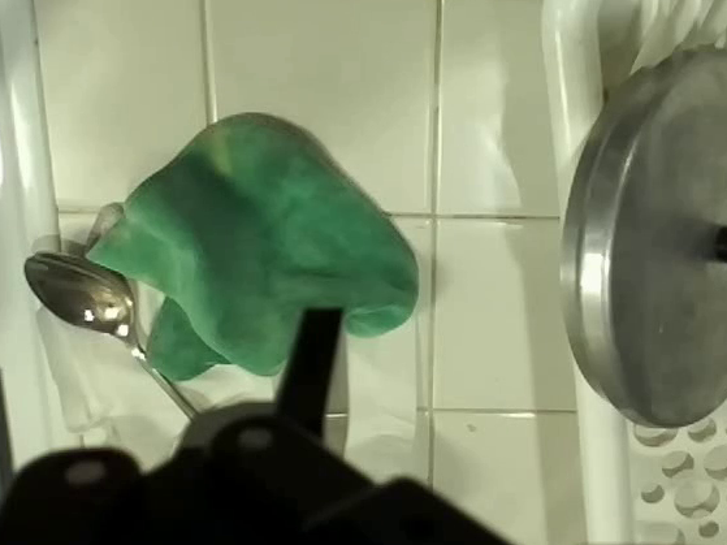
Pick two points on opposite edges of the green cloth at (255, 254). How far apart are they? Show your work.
True size ≈ 12.2 cm
Edges: (155, 316), (363, 190)
Size in the image = √((363 - 155)² + (316 - 190)²) = 243 px
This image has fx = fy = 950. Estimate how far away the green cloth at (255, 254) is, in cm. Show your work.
Depth = focal length · true size / size in the image = 950 · 12.2 / 243 = 47.7 cm
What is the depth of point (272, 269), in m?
0.47
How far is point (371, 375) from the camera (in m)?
0.52
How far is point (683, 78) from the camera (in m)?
0.35
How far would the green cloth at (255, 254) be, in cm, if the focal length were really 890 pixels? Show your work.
Depth = focal length · true size / size in the image = 890 · 12.2 / 243 = 44.7 cm
